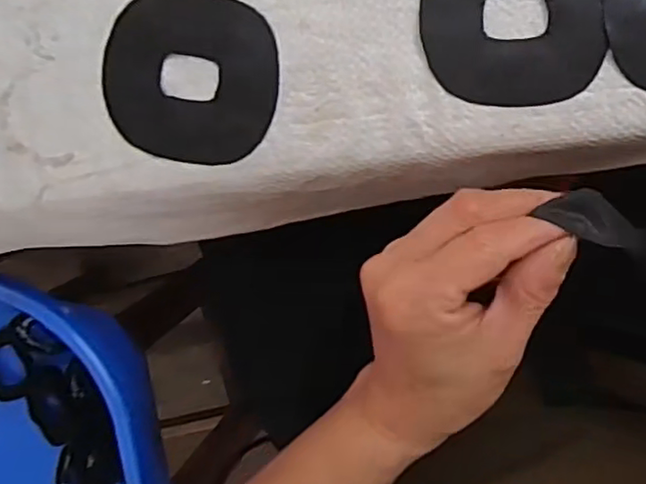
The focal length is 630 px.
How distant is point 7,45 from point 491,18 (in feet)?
0.750

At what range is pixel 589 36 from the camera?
250 millimetres

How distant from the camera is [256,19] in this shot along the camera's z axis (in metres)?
0.292

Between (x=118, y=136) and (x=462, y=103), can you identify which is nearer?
(x=462, y=103)

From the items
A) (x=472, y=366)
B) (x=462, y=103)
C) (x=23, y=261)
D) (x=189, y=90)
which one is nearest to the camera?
(x=472, y=366)

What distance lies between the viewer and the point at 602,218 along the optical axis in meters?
0.225

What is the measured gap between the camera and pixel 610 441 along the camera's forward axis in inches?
11.66

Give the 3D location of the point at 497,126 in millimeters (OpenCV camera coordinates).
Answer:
(78, -52, 271)

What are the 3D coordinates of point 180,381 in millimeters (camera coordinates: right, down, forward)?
(-214, 218, 1087)

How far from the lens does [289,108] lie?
29.4 centimetres

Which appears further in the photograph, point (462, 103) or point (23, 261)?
point (23, 261)

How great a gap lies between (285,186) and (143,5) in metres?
0.107

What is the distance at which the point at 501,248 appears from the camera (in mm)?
227

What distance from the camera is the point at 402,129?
281 millimetres

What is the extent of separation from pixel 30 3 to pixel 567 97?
0.255 metres

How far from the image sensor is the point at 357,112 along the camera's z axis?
0.287m

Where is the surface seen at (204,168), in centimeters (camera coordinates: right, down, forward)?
(-5.4, -3.6, 31.7)

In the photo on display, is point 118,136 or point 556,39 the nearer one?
point 556,39

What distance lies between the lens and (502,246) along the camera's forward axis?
8.92 inches

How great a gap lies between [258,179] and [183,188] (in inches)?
1.69

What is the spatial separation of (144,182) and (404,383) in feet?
0.544

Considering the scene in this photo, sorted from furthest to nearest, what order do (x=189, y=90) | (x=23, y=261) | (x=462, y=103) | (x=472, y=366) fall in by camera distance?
(x=23, y=261)
(x=189, y=90)
(x=462, y=103)
(x=472, y=366)

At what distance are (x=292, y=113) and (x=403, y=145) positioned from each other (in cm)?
5.3
